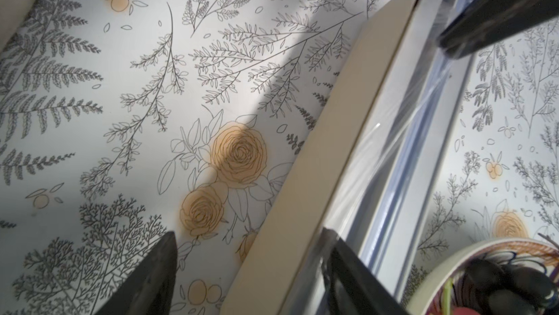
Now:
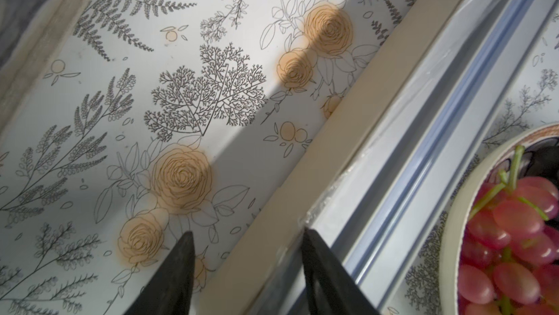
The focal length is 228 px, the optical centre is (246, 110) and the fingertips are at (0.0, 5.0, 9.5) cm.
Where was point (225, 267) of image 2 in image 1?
out of view
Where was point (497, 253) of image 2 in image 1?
out of view
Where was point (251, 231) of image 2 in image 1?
out of view
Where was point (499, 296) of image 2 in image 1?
out of view
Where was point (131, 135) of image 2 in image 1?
out of view
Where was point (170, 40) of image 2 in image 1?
[39, 207]
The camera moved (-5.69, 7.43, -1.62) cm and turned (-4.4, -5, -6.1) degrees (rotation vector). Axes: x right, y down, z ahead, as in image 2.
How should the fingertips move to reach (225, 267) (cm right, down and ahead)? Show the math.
Match in image 1: out of view, so can't triangulate
Estimated depth ≈ 14.2 cm
Right of the camera ≈ -1.3 cm
Down from the camera ≈ 9.1 cm
From the fingertips = (right, down, depth) - fingertips = (-1.3, 9.1, 14.2) - (0.0, 5.0, 9.5) = (-1.3, 4.1, 4.7) cm
Between the fingers? no
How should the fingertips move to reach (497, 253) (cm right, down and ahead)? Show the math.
Match in image 1: out of view, so can't triangulate
Estimated depth ≈ 13.7 cm
Right of the camera ≈ 15.1 cm
Down from the camera ≈ 8.1 cm
From the fingertips = (right, down, depth) - fingertips = (15.1, 8.1, 13.7) - (0.0, 5.0, 9.5) = (15.1, 3.1, 4.2) cm
Between the fingers? no
